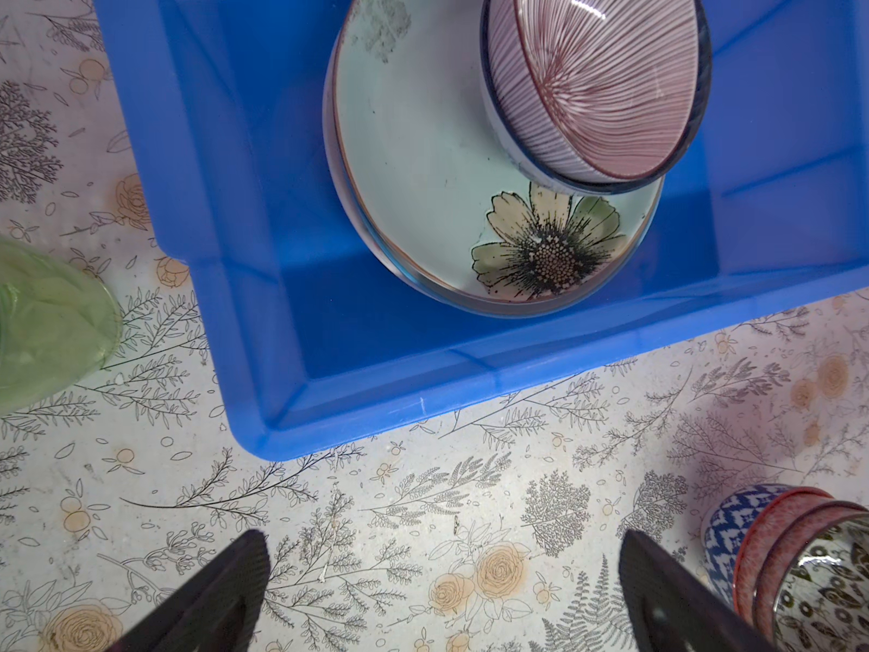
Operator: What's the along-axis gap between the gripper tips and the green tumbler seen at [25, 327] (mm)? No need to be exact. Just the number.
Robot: 66
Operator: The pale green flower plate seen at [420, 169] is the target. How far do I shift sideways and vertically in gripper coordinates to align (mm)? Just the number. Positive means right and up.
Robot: -13, 77
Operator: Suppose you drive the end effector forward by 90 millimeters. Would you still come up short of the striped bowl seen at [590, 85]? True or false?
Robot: true
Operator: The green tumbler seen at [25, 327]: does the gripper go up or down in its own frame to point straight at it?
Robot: up
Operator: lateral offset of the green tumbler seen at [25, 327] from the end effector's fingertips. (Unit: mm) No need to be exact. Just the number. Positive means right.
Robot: -157
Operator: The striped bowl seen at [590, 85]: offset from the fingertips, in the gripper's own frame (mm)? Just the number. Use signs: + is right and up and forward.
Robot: 80, 116, 171
